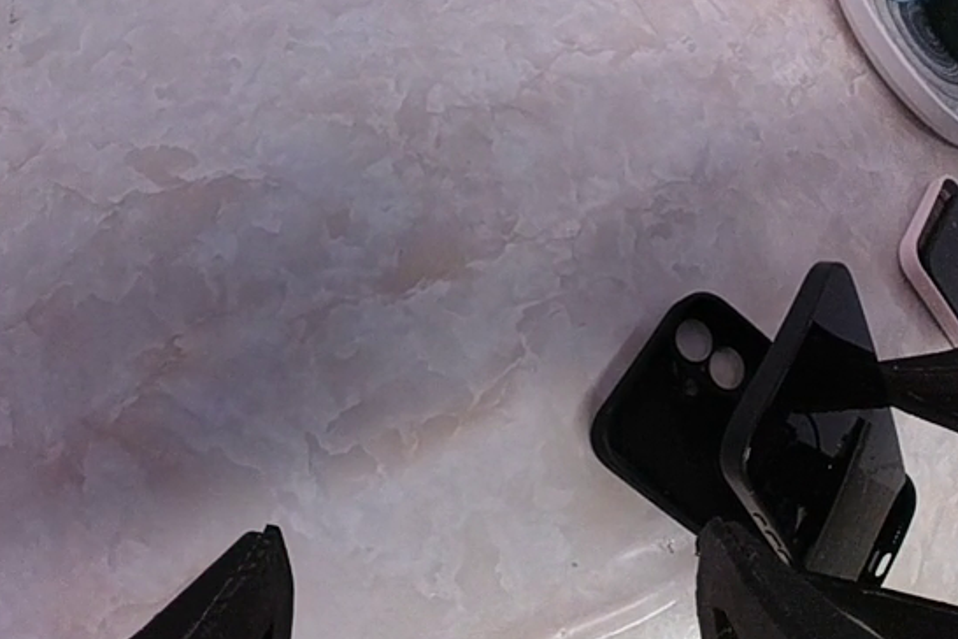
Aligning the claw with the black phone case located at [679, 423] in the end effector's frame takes 6.9 cm to the right and 5.8 cm down.
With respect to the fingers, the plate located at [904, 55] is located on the right.
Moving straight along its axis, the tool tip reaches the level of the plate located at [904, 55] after 26.3 cm.
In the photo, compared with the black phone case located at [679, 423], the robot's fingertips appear lower.
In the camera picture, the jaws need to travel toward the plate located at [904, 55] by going up.
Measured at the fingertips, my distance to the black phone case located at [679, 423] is 13.3 cm.
